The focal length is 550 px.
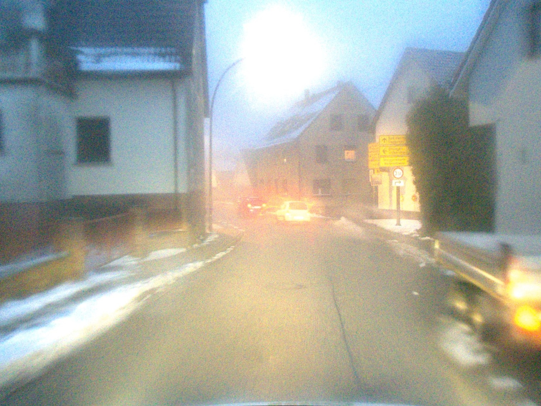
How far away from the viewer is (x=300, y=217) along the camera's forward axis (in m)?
32.3

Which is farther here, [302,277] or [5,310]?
[302,277]

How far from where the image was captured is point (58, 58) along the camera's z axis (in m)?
14.0

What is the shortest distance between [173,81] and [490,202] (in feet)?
31.0

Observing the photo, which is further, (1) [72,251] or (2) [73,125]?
(2) [73,125]

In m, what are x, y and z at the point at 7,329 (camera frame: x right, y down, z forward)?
(-2.85, 1.30, 6.00)

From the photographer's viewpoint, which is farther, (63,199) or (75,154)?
(75,154)

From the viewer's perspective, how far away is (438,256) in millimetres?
7949

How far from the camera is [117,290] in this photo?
27.2 feet

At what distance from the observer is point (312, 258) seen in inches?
577

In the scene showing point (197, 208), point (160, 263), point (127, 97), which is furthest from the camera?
point (197, 208)

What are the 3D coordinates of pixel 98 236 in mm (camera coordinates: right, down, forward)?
(-3334, 617, 10671)

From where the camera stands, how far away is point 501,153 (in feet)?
45.6

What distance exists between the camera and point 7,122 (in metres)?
12.7

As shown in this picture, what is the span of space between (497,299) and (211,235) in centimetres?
1696

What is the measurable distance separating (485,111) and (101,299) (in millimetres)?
11167

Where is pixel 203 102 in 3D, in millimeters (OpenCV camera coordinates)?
(-2842, -4080, 23172)

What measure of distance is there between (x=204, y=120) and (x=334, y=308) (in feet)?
57.0

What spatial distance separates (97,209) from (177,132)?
3.16 m

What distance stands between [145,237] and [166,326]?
22.5ft

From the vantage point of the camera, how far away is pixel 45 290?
26.8ft

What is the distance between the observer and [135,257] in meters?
12.9

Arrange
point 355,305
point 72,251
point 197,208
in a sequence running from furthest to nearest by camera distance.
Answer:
point 197,208 → point 72,251 → point 355,305
